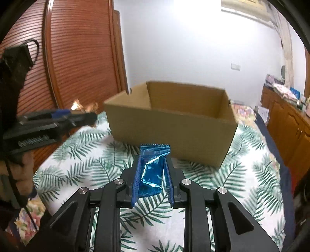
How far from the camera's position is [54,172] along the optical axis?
0.783 feet

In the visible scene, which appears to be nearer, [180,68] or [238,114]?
[238,114]

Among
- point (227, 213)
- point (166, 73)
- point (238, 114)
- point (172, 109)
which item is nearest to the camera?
point (227, 213)

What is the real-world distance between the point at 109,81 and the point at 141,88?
2.579 feet

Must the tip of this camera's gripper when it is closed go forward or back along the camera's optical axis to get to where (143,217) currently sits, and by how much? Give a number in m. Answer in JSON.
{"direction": "forward", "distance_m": 0.036}

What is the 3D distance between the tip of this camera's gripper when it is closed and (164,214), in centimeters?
12.0

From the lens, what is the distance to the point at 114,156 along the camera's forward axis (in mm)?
296

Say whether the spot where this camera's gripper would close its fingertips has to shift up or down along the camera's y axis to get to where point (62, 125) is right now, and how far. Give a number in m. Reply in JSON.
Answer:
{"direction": "up", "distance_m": 0.040}

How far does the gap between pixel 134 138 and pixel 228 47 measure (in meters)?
2.004

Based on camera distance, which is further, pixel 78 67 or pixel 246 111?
pixel 246 111

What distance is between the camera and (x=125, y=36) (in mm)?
1699

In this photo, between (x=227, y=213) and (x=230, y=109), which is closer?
(x=227, y=213)

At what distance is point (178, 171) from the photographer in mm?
93

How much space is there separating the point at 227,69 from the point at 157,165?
6.717 ft

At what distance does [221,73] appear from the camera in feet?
5.029

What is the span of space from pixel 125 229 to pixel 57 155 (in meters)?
0.318

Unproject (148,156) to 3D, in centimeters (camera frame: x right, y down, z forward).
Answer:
(-0.4, 2.7, 11.6)

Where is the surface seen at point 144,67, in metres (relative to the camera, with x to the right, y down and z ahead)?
(-0.139, -1.101, 1.968)

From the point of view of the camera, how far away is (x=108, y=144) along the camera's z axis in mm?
334

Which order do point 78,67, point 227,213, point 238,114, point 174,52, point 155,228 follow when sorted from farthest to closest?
point 174,52, point 238,114, point 78,67, point 155,228, point 227,213

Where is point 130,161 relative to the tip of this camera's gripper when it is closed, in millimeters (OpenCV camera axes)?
(-53, 43, 148)

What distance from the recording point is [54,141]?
0.081 metres

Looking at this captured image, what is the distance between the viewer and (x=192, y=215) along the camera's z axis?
1.84 inches

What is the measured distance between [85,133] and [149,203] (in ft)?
1.108

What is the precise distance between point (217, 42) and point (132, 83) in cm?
173.1

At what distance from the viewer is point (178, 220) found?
15.6 cm

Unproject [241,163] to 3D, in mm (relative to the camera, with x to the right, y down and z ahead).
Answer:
(227, 88, 232)
